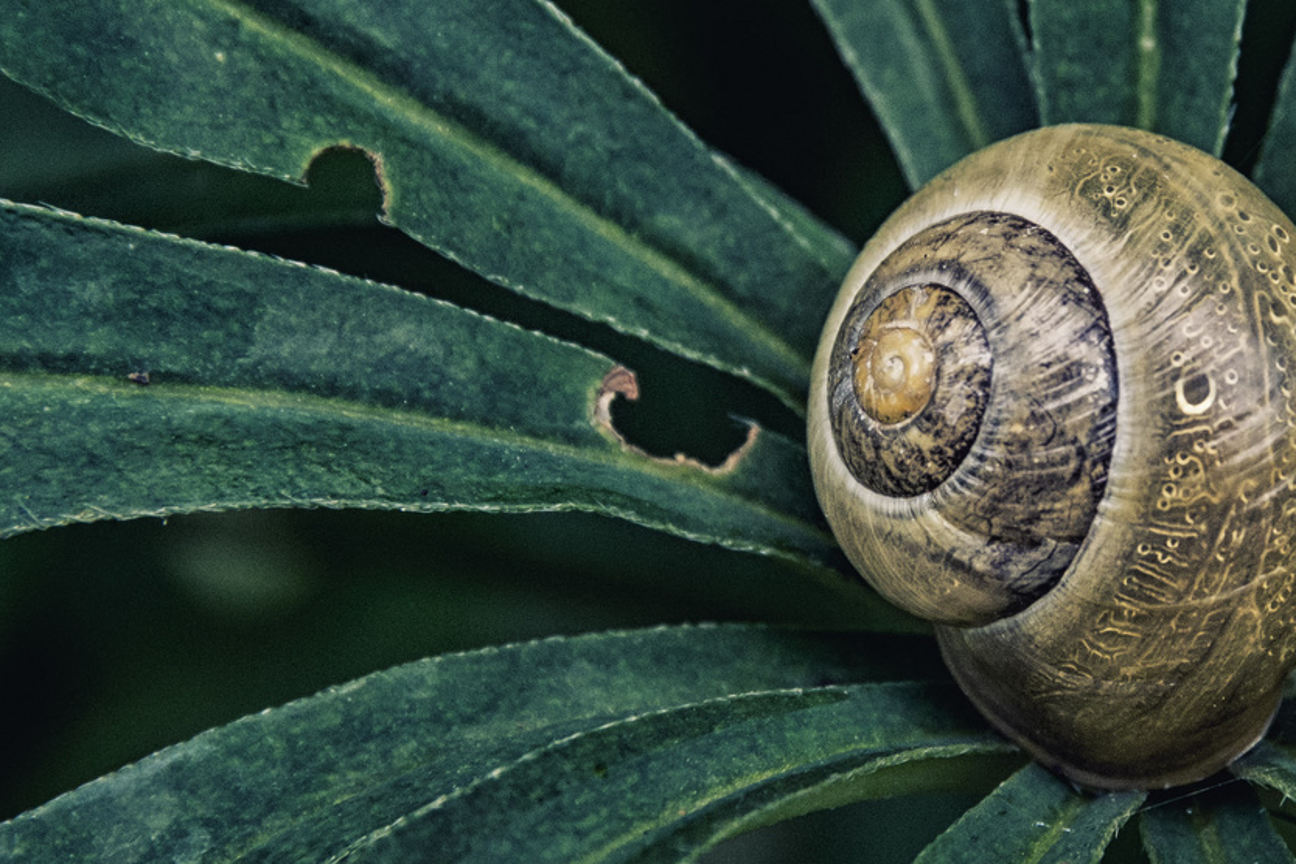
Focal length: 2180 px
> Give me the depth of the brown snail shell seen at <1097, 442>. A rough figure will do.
8 centimetres
